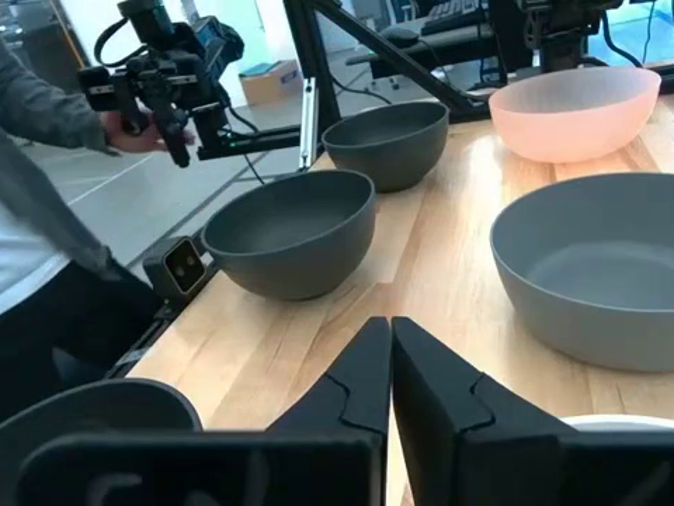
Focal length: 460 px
Measure how far the point at (413, 267) and the point at (180, 387) are from each other. Report lengths in inches.
Answer: 8.3in
What's the z-distance of the point at (6, 461) from the camera? Report lengths in inches.
Answer: 9.6in
Pick the farther one: the point at (497, 354) or the point at (413, 267).
Answer: the point at (413, 267)
